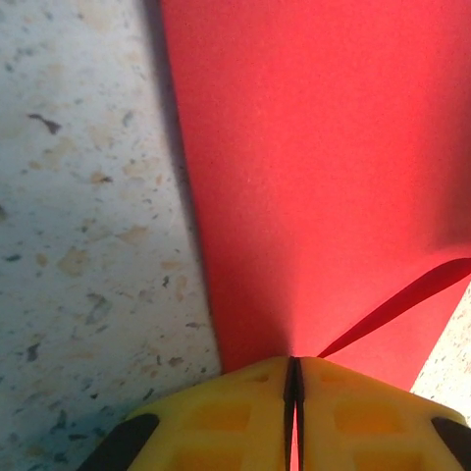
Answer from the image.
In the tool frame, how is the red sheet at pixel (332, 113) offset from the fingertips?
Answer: right by 0.007 m, up by 0.060 m, forward by 0.011 m
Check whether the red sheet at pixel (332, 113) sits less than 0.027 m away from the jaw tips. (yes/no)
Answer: no
